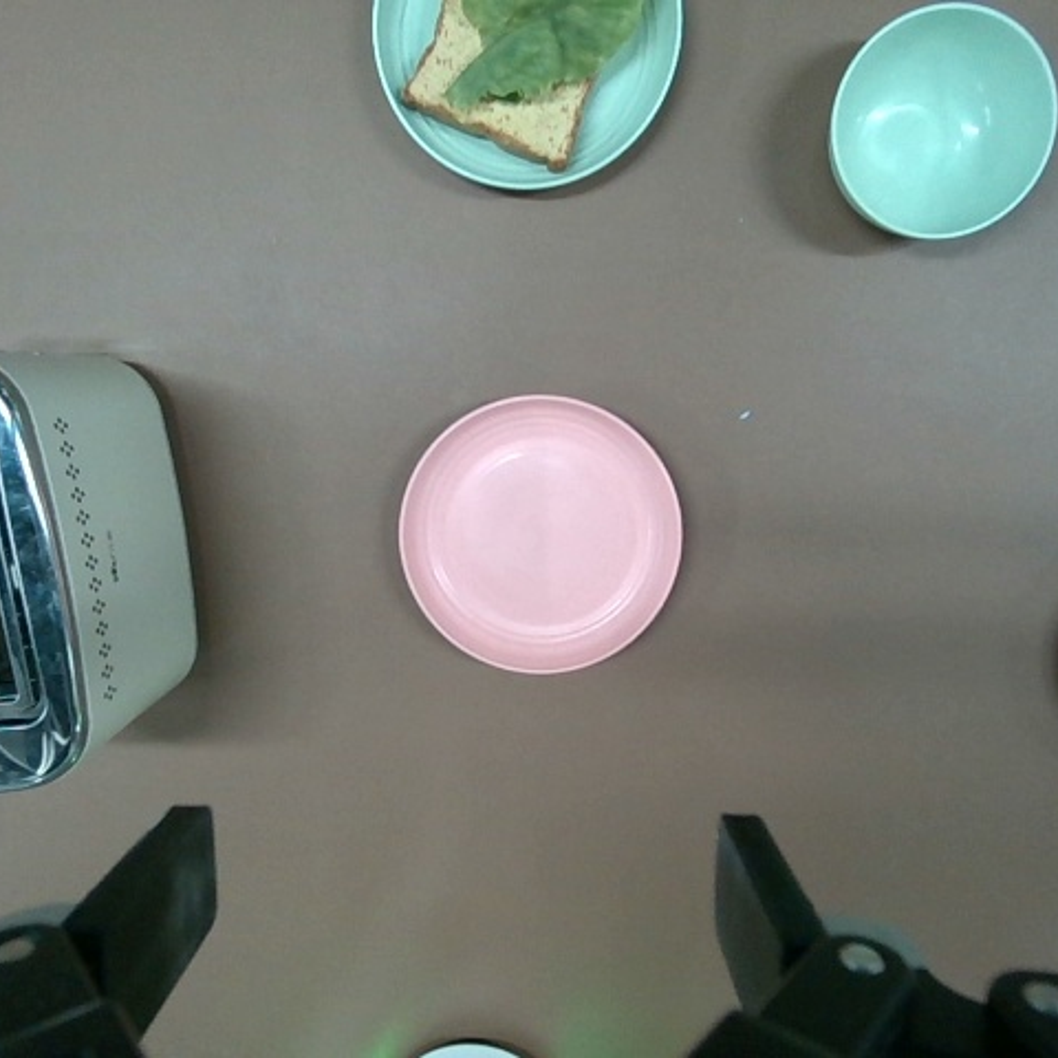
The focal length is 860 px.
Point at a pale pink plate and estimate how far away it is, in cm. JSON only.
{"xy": [538, 534], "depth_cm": 62.1}
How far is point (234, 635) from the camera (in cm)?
64.4
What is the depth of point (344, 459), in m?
0.619
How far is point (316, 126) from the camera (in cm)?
58.1
